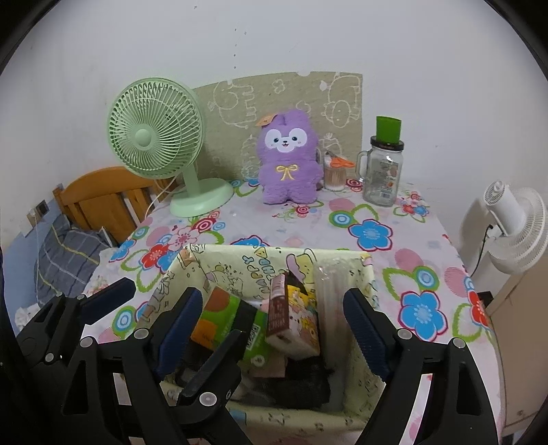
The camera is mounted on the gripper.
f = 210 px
**Question:** To switch this shot from landscape to portrait, suppose you rotate it a quarter turn to the left, counterclockwise. Would the purple plush toy then sit above or below the green fan?
**Answer:** Above.

**Question:** If an object at the centre and the green fan were listed from left to right, would the green fan be listed before or after the centre object?
**Answer:** Before.

